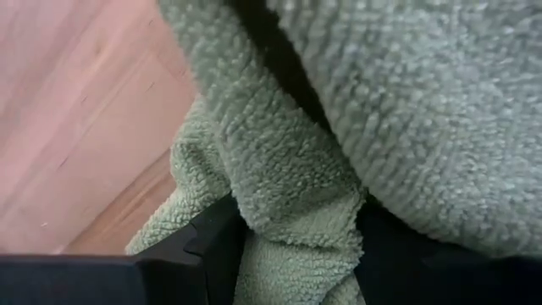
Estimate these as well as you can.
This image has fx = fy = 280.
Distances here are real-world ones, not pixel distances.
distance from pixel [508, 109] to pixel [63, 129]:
159 mm.
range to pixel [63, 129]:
124 mm.
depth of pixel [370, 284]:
80 mm.
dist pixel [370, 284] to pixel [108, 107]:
120 mm.
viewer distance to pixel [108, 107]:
116 mm.
